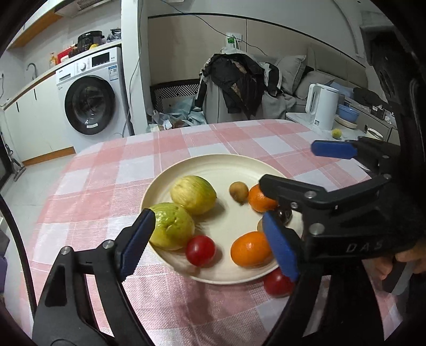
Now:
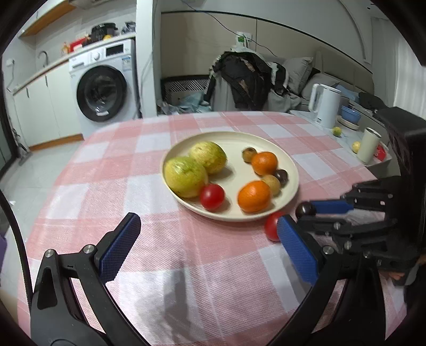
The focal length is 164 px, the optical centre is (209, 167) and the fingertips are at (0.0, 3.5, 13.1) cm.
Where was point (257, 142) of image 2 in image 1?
[253, 165]
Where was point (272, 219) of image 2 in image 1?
[272, 278]
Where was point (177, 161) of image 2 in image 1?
[156, 210]
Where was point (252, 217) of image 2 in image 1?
[248, 278]
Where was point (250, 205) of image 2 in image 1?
[245, 263]
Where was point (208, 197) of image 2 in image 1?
[195, 253]
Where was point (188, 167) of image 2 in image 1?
[169, 220]
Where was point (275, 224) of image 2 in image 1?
[275, 284]
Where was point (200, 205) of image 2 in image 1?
[187, 261]
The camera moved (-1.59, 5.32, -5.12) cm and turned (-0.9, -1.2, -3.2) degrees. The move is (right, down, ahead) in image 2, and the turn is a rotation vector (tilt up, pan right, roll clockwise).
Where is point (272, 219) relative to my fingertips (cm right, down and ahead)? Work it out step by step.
Match in image 1: (272, 278)
Lens distortion: too large to triangulate
Estimated depth ≈ 18.2 cm
Right of the camera ≈ 7.7 cm
Down from the camera ≈ 6.3 cm
From the fingertips = (right, down, depth) - fingertips = (7.7, 6.3, 18.2) - (0.0, 3.5, 13.1) = (7.7, 2.8, 5.1) cm
Between the fingers? no
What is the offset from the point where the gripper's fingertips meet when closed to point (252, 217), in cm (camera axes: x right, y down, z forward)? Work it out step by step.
Match in image 1: (248, 278)
Lens distortion: too large to triangulate
Estimated depth ≈ 19.0 cm
Right of the camera ≈ 5.3 cm
Down from the camera ≈ 6.2 cm
From the fingertips = (right, down, depth) - fingertips = (5.3, 6.2, 19.0) - (0.0, 3.5, 13.1) = (5.3, 2.7, 5.9) cm
Between the fingers? no
